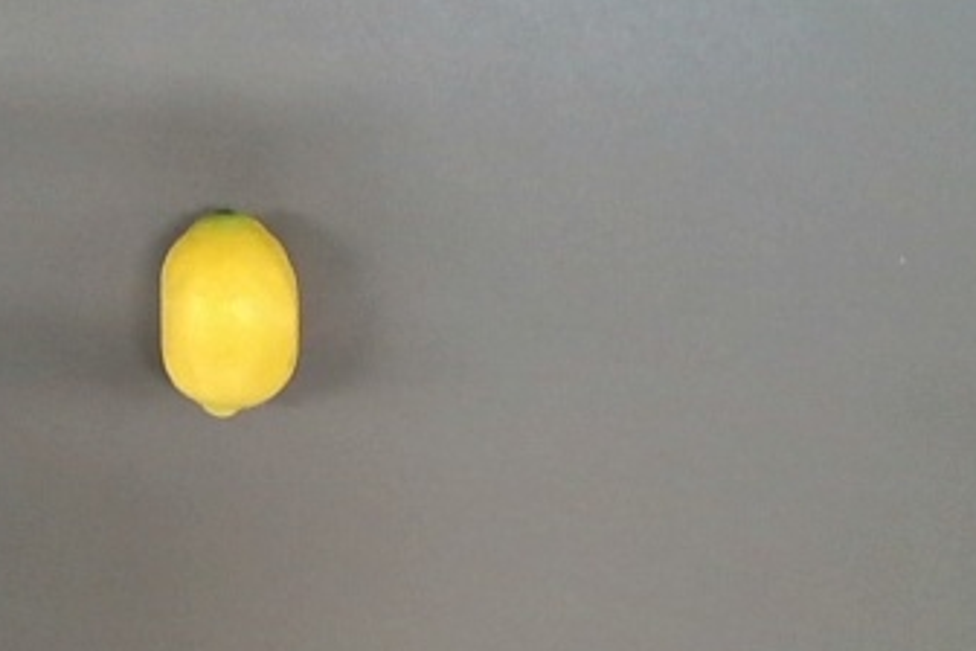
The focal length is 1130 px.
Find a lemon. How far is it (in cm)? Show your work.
Position in the image: (228, 274)
Opposite edges: (229, 213), (229, 414)
Span in the image = 414 - 213 = 201 px
True span ≈ 8.8 cm
Depth = focal length · true span / span in the image = 1130 · 8.8 / 201 = 49.5 cm
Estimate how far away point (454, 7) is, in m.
0.490
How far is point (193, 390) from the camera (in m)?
0.495
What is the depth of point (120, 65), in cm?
50.3
